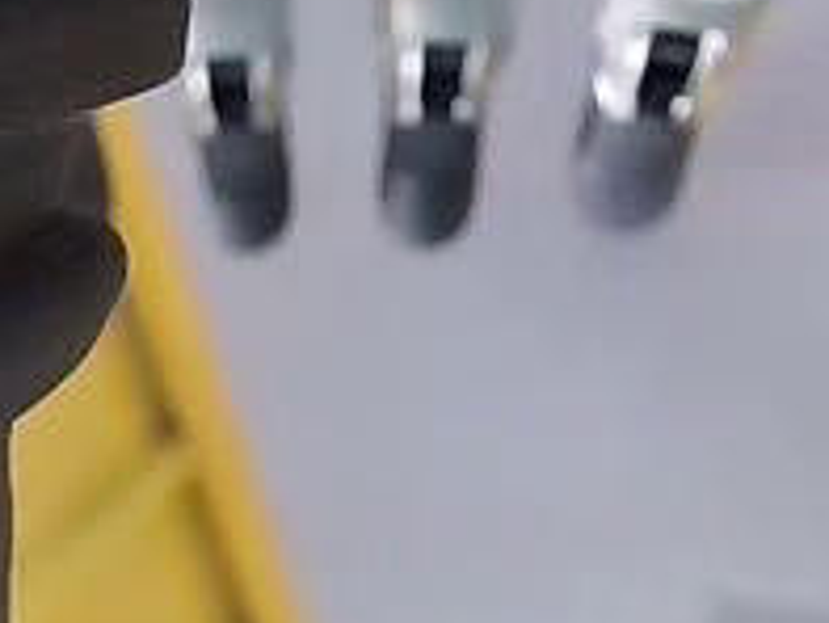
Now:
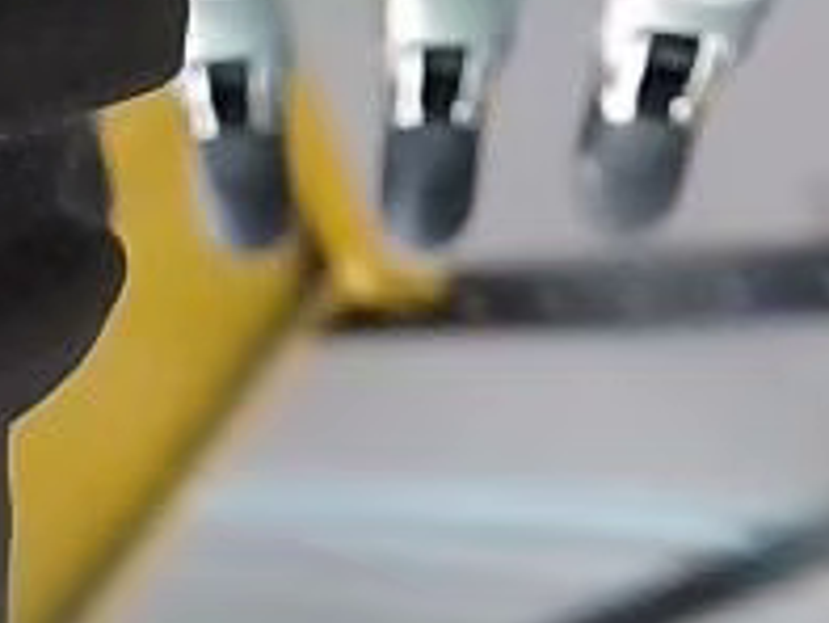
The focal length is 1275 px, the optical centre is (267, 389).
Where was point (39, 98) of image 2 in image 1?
on the gripper
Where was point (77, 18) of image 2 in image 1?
on the gripper
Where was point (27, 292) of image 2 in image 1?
on the gripper
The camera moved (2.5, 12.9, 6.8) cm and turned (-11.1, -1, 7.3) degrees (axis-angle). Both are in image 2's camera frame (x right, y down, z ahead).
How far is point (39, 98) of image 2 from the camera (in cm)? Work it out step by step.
Match in image 1: it moves with the camera, so can't triangulate
Depth by eye ≈ 6.2 cm
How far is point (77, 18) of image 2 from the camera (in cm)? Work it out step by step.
Match in image 1: it moves with the camera, so can't triangulate
Depth by eye ≈ 6.3 cm
